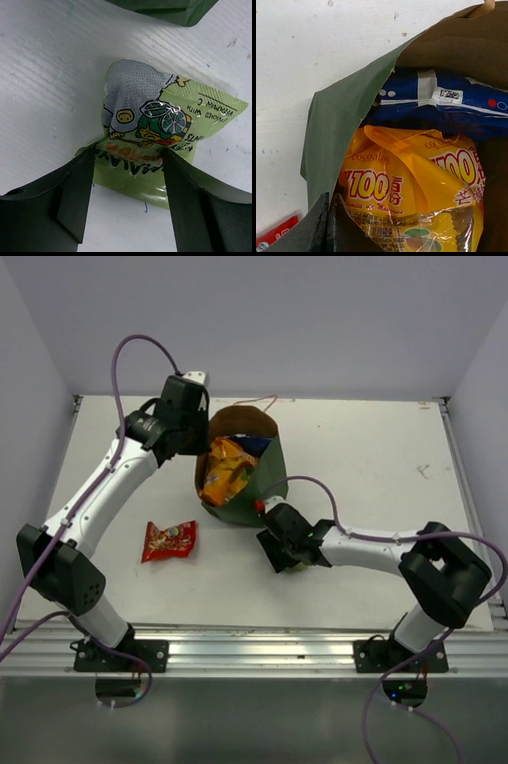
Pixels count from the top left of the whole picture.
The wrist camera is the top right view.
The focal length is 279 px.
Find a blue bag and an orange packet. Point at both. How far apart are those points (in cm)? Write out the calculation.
Blue bag: at (456, 105), depth ≈ 18.2 cm
Orange packet: at (414, 184), depth ≈ 17.6 cm
Offset across the image ≈ 5.9 cm
Depth offset = 18.2 - 17.6 = 0.6 cm
Distance = √(offset across the image² + depth offset²) = √(5.9² + 0.6²) = 5.9 cm
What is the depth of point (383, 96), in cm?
18.7
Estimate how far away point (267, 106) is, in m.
0.363
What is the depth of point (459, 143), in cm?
20.3
